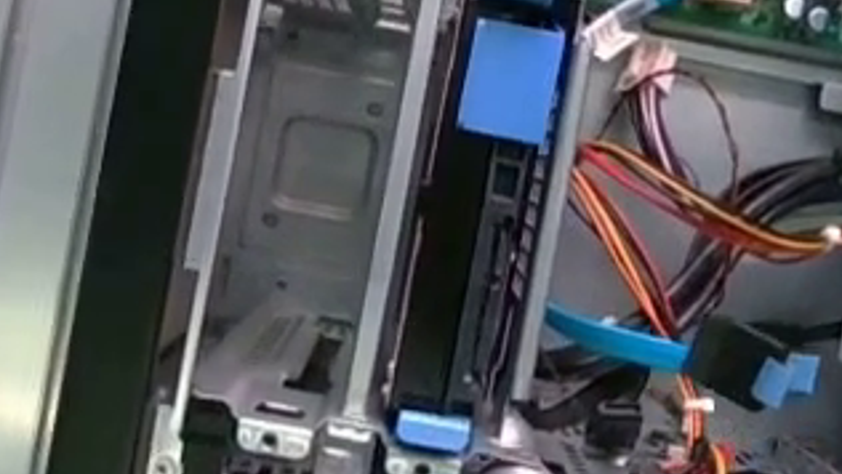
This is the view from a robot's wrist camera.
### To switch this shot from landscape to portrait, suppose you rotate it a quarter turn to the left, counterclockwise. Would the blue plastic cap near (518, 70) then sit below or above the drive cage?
Above

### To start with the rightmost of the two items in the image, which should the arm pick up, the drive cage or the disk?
The disk

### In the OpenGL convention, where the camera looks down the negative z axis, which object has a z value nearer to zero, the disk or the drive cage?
The disk

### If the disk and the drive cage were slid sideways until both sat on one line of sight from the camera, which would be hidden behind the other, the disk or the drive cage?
The drive cage

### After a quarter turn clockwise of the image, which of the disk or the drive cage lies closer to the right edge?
The drive cage

